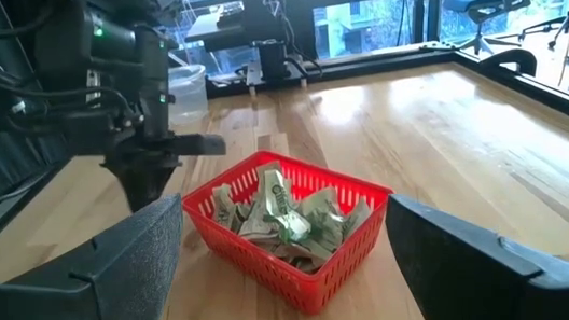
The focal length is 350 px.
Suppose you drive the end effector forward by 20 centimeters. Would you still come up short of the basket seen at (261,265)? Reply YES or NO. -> NO
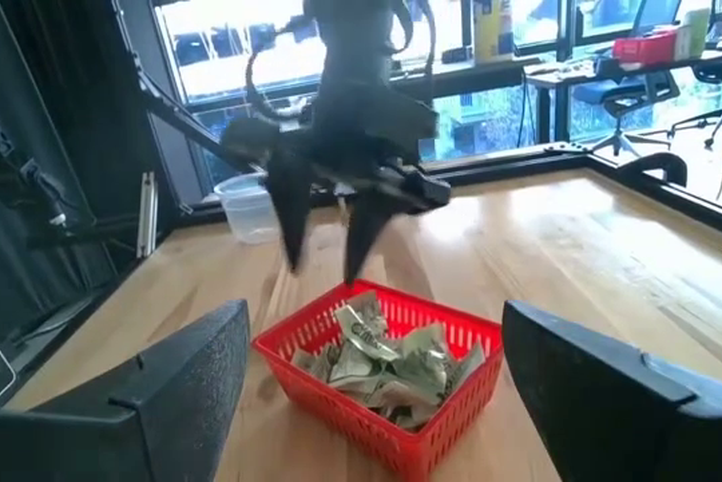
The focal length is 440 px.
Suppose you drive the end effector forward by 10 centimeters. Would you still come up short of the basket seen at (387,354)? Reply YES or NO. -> YES
